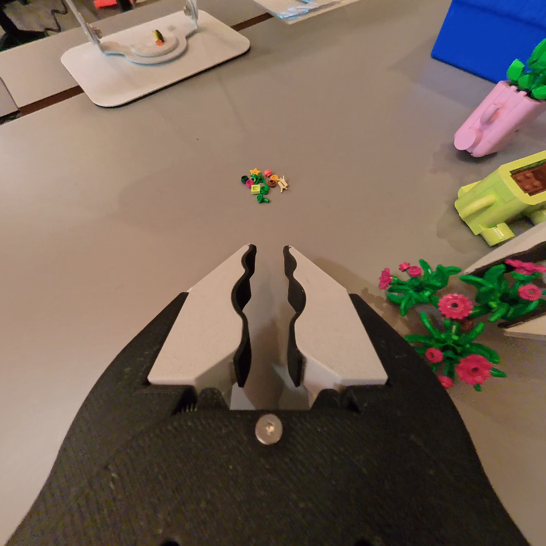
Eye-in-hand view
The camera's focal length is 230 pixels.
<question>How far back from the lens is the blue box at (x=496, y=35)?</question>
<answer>25.0 cm</answer>
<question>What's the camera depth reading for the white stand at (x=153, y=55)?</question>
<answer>30.0 cm</answer>
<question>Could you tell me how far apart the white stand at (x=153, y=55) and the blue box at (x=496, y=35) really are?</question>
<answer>40.4 cm</answer>
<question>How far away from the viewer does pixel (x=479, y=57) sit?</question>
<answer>27.0 cm</answer>
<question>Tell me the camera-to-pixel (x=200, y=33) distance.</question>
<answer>33.4 cm</answer>
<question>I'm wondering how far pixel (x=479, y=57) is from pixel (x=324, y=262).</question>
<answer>33.0 cm</answer>
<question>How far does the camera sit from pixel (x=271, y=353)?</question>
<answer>15.7 cm</answer>
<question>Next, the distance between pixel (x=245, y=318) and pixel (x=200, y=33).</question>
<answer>45.3 cm</answer>
